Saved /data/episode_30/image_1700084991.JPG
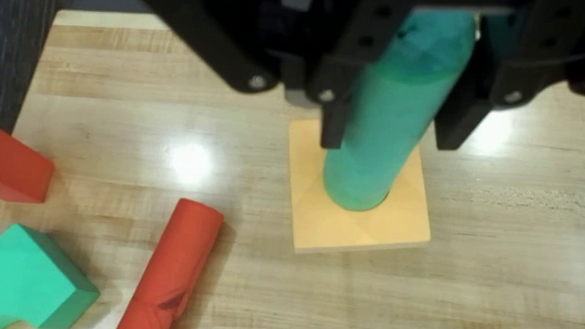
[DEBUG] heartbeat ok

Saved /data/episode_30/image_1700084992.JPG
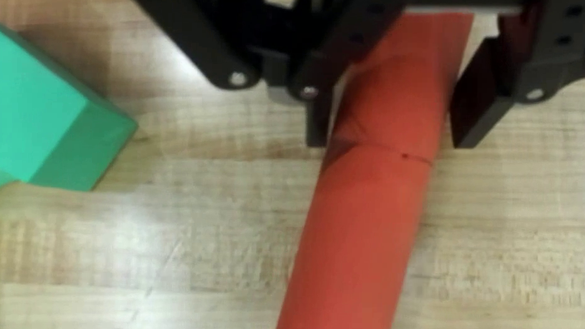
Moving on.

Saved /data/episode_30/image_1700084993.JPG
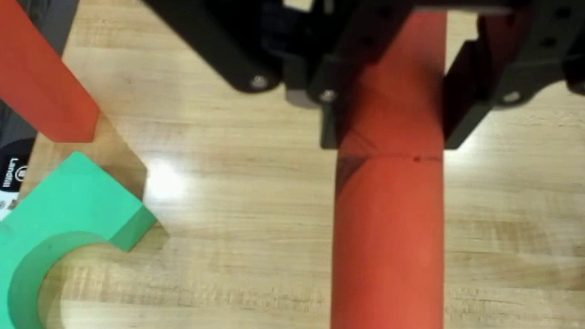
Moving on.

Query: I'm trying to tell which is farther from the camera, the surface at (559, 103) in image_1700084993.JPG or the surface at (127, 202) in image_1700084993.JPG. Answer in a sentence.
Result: The surface at (559, 103) in image_1700084993.JPG, it's more distant.
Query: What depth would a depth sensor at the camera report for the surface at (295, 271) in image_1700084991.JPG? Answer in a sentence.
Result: It's about 10.8 inches away.
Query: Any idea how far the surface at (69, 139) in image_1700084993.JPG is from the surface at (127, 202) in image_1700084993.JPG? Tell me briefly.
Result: Around 3.4 inches.
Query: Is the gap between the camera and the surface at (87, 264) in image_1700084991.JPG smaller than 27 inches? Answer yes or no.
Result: Yes
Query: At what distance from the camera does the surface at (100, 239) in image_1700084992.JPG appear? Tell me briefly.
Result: Depth: 7.1 inches.
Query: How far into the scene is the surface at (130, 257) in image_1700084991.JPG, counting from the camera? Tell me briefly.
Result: 11.2 inches.
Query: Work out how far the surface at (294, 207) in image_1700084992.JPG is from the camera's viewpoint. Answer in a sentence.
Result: It's about 7.0 inches away.
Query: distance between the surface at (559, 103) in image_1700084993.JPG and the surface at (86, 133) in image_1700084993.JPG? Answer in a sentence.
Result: The distance is about 14.2 inches.
